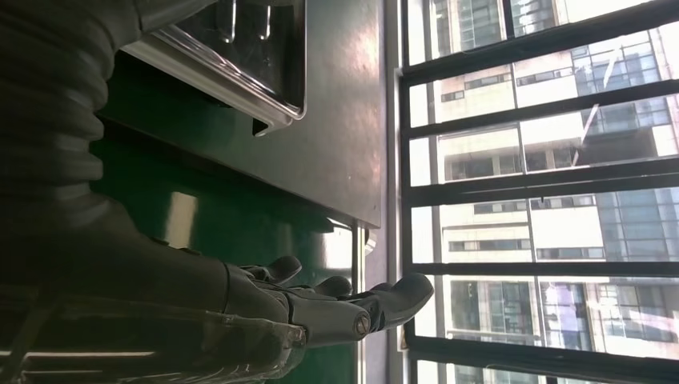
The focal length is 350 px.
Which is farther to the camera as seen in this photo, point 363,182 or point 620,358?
point 620,358

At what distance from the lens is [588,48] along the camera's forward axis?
2074 mm

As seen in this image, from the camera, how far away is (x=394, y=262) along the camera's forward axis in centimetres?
193.3

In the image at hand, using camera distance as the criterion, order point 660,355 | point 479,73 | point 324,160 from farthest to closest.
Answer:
point 479,73, point 660,355, point 324,160

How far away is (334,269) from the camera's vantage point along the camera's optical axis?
53.0cm

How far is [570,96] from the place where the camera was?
2.061 meters

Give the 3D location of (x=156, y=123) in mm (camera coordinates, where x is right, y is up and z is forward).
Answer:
(-132, 53, 248)

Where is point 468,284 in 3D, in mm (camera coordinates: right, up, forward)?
(779, -525, 2052)

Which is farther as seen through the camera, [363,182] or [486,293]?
[486,293]

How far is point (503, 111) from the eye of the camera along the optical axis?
87.56 inches

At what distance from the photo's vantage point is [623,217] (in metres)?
1.799

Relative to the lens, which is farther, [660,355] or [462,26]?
[462,26]

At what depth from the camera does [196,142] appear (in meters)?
0.276

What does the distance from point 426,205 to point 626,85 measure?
4.297 feet

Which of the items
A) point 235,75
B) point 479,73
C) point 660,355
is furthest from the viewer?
point 479,73

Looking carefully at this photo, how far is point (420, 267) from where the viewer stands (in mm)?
2200

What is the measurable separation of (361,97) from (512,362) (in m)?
1.773

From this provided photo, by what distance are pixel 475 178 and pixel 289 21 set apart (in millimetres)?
2125

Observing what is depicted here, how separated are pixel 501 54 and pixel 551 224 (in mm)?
1151

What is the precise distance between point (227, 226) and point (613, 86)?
244.4cm

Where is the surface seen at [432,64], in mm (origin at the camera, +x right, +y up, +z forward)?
(670, 939, 2437)

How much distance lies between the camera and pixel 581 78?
80.96 inches

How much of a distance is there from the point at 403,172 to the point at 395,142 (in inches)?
8.58
